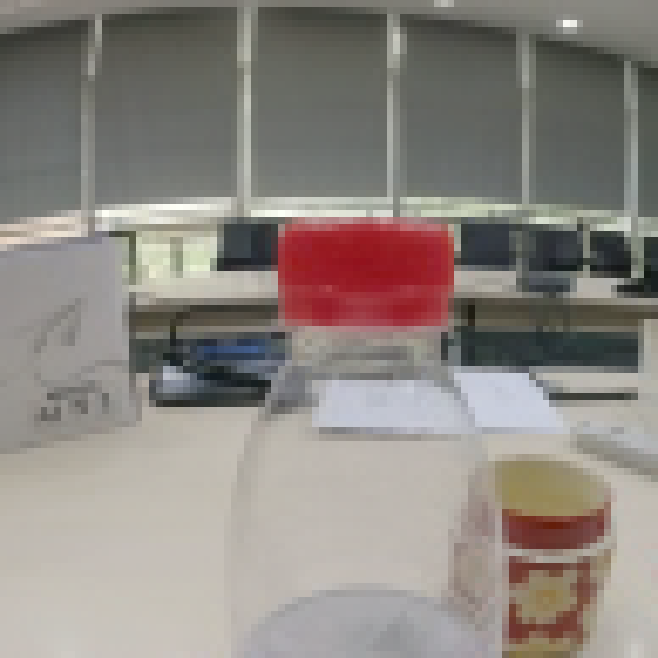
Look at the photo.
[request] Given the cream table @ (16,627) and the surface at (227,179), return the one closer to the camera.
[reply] The cream table @ (16,627) is closer.
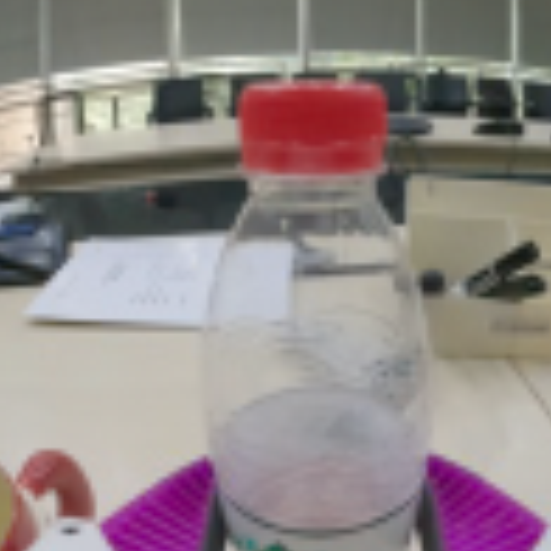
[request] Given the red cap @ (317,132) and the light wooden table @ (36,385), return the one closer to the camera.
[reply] The red cap is closer.
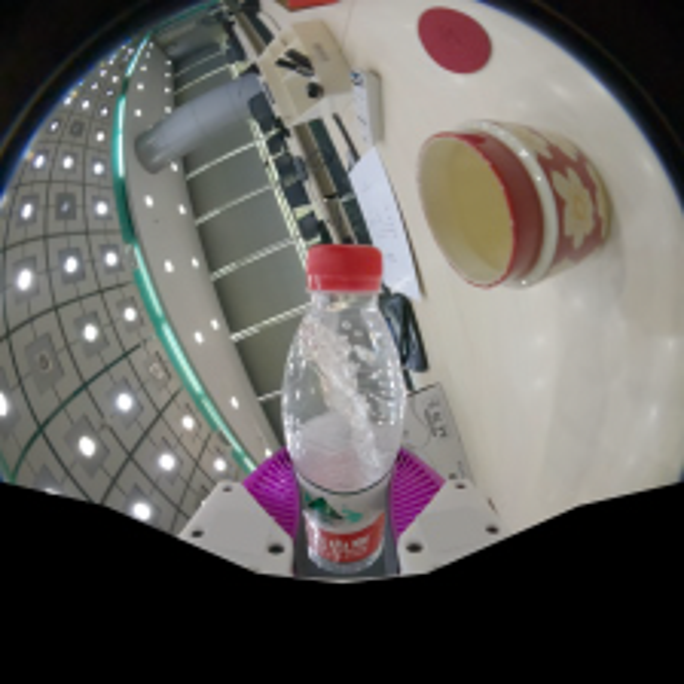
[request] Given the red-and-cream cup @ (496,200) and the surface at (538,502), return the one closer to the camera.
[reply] The red-and-cream cup @ (496,200) is closer.
